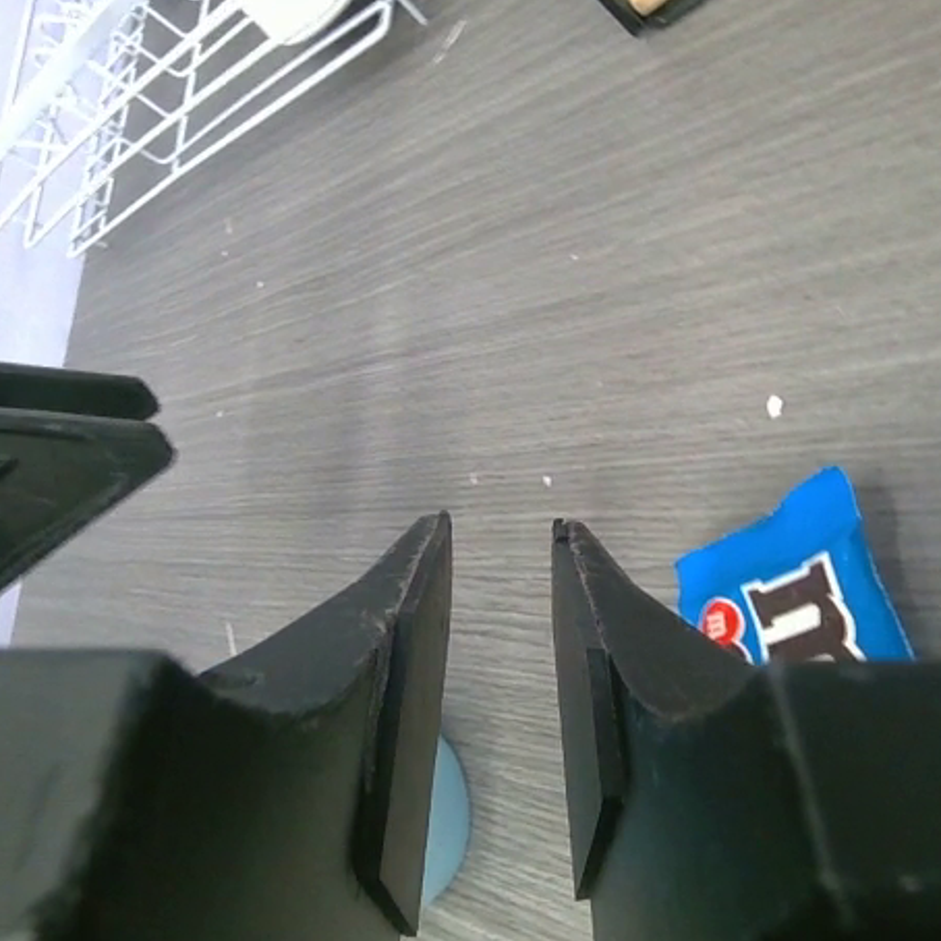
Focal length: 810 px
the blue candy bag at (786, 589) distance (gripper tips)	0.08 metres
